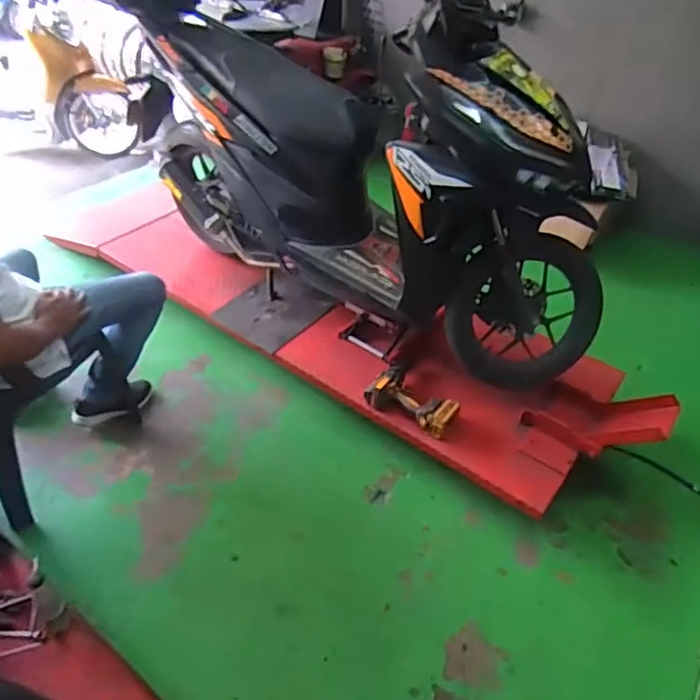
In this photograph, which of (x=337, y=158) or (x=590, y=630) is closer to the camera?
(x=590, y=630)

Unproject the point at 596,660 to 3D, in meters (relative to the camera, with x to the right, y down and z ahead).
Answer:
(0.581, 0.733, 1.394)

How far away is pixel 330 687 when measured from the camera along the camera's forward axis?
138.0 cm

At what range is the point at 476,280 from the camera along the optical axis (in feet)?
5.43

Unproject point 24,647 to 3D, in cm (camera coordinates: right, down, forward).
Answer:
(-68.9, 62.9, 126.8)

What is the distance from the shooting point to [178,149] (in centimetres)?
211.2

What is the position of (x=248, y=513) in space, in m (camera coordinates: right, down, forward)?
(-0.293, 0.470, 1.708)

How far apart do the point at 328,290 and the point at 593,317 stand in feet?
2.63

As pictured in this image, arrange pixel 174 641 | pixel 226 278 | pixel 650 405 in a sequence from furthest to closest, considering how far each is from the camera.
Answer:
pixel 226 278, pixel 650 405, pixel 174 641

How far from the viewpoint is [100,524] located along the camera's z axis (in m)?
1.62

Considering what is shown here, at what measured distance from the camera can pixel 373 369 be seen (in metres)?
1.95

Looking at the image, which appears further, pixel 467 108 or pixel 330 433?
pixel 330 433

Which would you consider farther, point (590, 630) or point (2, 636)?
point (590, 630)

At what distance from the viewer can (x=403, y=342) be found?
6.229 ft

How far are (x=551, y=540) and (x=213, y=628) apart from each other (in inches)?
36.37

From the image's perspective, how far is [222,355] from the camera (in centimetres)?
204.6

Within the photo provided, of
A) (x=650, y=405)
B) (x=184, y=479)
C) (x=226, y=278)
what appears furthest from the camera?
(x=226, y=278)

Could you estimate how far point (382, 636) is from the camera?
1449 millimetres

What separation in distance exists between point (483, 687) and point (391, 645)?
0.23 meters

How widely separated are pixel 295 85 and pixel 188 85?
339mm

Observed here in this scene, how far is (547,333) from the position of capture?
5.600 ft

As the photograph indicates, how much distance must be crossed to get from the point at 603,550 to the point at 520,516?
0.844 ft

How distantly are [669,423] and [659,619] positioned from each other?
48.5 cm
